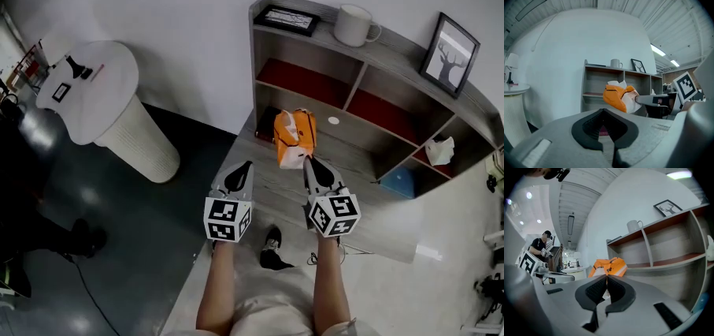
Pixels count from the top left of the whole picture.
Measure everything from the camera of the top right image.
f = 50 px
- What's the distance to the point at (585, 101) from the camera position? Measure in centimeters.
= 43.4
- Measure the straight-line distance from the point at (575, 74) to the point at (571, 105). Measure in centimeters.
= 31.0
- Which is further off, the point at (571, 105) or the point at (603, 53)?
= point at (603, 53)
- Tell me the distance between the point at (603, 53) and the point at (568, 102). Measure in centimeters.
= 63.1
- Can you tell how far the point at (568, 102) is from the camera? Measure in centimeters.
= 44.4
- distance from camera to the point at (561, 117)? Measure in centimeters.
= 41.4
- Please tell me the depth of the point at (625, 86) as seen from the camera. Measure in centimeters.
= 18.7
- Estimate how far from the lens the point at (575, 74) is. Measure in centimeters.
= 47.0
